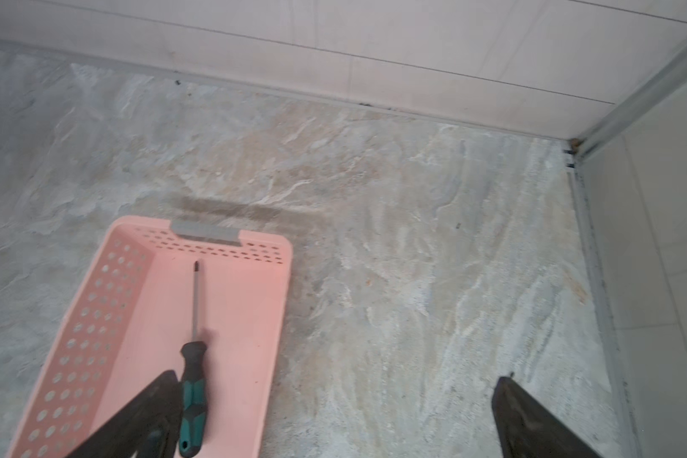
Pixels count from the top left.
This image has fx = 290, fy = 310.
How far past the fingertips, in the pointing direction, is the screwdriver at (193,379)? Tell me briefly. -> 6.2 inches along the approach axis.
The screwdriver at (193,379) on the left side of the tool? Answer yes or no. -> yes
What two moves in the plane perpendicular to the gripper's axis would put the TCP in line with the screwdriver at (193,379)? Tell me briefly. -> Go 6.9 inches to the left and 8.2 inches down.
